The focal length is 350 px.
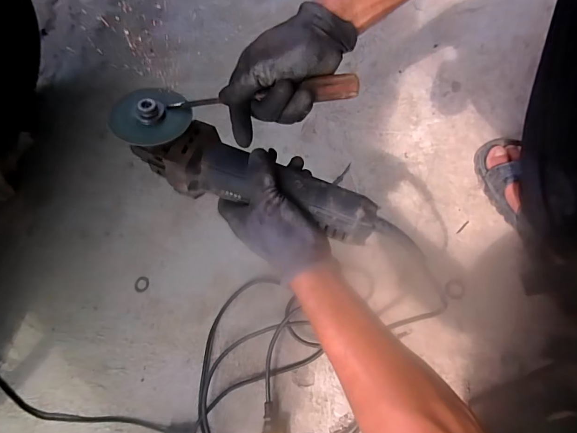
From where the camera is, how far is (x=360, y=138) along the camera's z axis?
0.673 m

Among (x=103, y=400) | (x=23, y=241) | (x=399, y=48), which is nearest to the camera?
(x=103, y=400)

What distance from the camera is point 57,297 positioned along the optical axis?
2.311 ft

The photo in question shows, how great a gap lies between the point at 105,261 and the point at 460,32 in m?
0.833

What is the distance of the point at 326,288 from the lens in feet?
1.065

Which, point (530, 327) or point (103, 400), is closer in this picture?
point (530, 327)

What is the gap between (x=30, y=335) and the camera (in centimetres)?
69.6

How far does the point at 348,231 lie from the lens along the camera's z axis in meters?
0.356

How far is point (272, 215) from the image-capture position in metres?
0.328

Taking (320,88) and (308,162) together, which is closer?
(320,88)

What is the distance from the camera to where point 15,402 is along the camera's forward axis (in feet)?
2.183

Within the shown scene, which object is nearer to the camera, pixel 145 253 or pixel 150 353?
pixel 150 353

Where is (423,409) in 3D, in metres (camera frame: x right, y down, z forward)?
(0.107, 0.153, 0.276)

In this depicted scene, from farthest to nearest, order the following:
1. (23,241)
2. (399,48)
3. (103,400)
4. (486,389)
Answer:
(23,241), (399,48), (103,400), (486,389)

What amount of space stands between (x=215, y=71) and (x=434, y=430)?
0.788m

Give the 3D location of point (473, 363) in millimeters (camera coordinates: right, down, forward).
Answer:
(285, 227, 532)

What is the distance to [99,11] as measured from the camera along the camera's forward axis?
3.321ft

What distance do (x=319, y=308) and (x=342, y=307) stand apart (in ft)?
0.066

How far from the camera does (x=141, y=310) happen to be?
0.656 metres

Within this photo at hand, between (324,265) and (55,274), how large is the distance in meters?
0.634

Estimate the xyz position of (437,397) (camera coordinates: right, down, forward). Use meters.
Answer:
(0.122, 0.149, 0.284)

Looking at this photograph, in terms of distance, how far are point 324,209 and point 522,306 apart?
0.409 metres

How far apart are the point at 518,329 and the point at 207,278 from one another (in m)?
0.523
